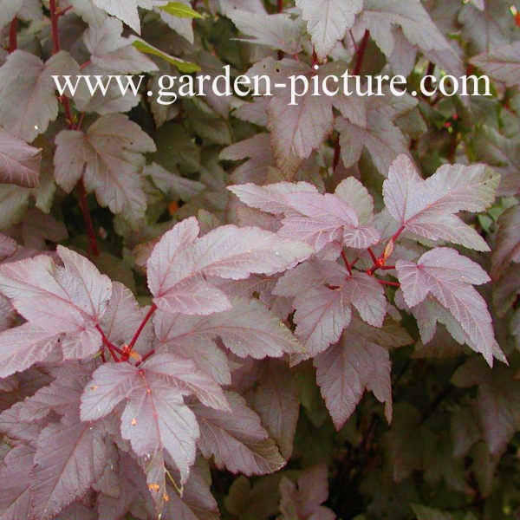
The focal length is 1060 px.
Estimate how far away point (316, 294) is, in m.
0.50
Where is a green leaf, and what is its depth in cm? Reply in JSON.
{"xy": [166, 57], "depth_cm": 60.8}
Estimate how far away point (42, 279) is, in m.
0.46
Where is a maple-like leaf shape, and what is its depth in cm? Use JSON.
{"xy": [216, 261], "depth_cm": 45.8}
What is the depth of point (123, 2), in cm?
52.3
